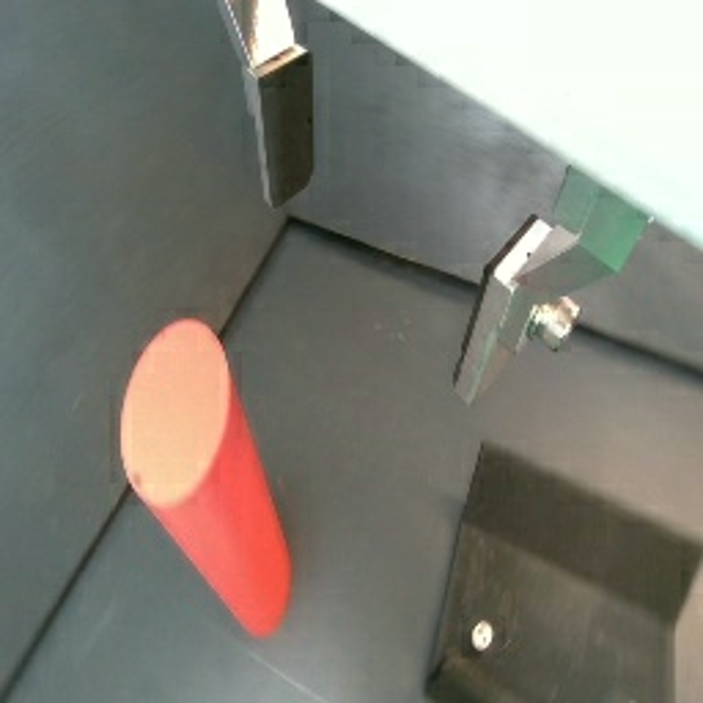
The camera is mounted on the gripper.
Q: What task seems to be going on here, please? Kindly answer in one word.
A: Grasping
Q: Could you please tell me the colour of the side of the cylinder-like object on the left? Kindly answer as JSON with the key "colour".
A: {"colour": "red"}
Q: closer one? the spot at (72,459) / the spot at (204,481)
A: the spot at (204,481)
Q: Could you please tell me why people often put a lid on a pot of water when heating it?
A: A lid keeps the heat in, so the water boils sooner.
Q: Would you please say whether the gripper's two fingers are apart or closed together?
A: The gripper's two fingers are apart.
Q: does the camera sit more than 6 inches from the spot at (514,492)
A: yes
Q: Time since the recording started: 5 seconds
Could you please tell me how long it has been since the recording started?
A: It has been 5 seconds since the recording started.
